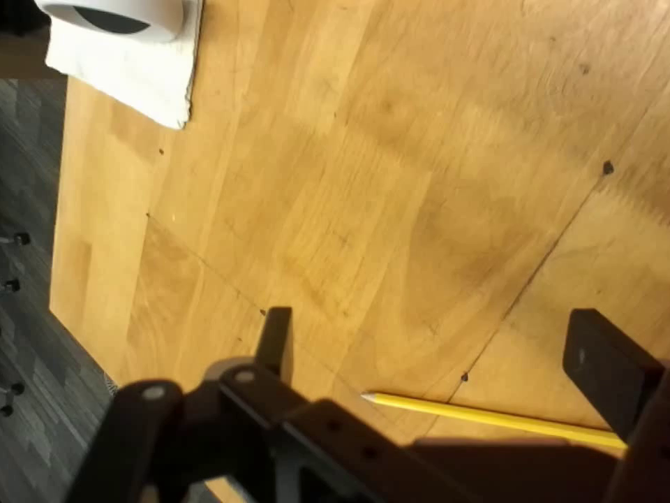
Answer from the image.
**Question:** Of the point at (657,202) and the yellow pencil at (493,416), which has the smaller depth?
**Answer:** the point at (657,202)

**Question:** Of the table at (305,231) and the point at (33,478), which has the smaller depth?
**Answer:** the table at (305,231)

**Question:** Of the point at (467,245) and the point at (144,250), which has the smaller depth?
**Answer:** the point at (467,245)

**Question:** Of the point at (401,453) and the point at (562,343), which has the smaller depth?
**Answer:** the point at (401,453)

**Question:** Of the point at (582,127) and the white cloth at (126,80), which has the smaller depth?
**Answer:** the point at (582,127)

